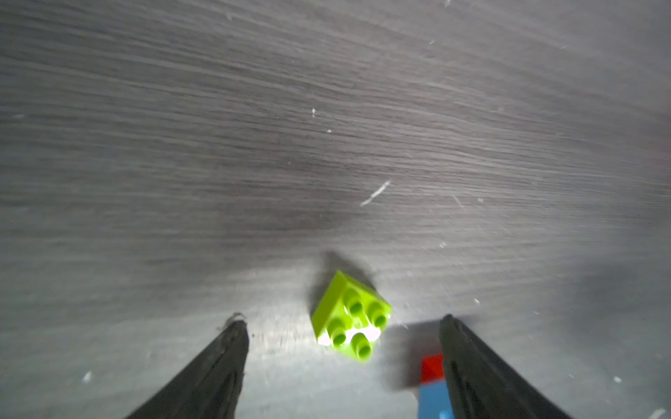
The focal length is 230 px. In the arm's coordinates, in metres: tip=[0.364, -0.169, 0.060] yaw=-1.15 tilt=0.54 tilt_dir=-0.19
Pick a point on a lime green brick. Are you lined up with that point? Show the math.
Lime green brick: pixel (350, 316)
Spot straight below the gripper: (322, 303)
Error right in the picture ≈ 0.011 m
Error up in the picture ≈ -0.004 m
Picture right, in the arm's axes = (cos(yaw), sin(yaw)) = (cos(-1.15), sin(-1.15)) = (0.408, -0.913)
Picture up, in the arm's axes = (-sin(yaw), cos(yaw)) = (0.913, 0.408)
Move = error right × picture right + error up × picture up = 0.011 × (0.408, -0.913) + (-0.004) × (0.913, 0.408) = (0.001, -0.012) m
New position = tip + move = (0.364, -0.169) + (0.001, -0.012) = (0.365, -0.181) m
Distance to move = √(0.001² + (-0.012)²) = 0.012 m
Lined up (within 0.02 m)? 0.012 < 0.02, so yes
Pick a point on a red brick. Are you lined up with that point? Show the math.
Red brick: pixel (431, 368)
Spot straight below the gripper: (322, 303)
Error right in the picture ≈ 0.076 m
Error up in the picture ≈ -0.055 m
Picture right, in the arm's axes = (cos(yaw), sin(yaw)) = (cos(-1.15), sin(-1.15)) = (0.408, -0.913)
Picture up, in the arm's axes = (-sin(yaw), cos(yaw)) = (0.913, 0.408)
Move = error right × picture right + error up × picture up = 0.076 × (0.408, -0.913) + (-0.055) × (0.913, 0.408) = (-0.019, -0.092) m
New position = tip + move = (0.364, -0.169) + (-0.019, -0.092) = (0.345, -0.261) m
Distance to move = √((-0.019)² + (-0.092)²) = 0.094 m
Lined up (within 0.02 m)? 0.094 ≥ 0.02, so no
